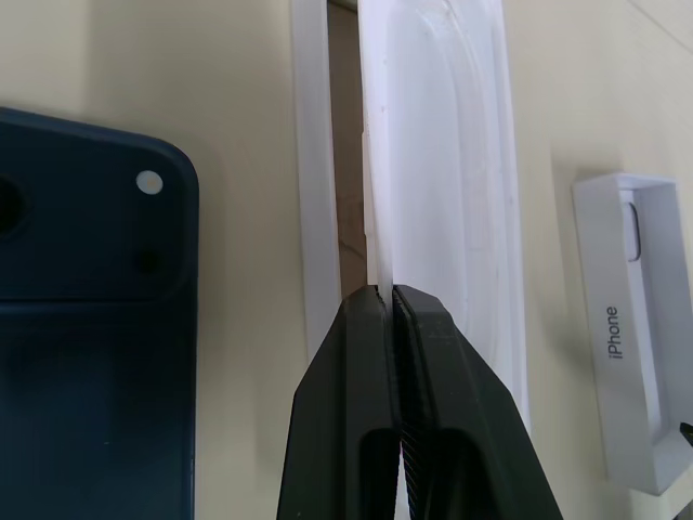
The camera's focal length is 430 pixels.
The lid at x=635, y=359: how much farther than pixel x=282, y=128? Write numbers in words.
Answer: Four inches
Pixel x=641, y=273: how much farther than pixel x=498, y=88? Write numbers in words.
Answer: Four inches
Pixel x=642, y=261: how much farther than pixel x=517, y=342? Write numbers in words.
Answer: Four inches
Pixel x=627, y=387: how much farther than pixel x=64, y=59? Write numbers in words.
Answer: Five inches
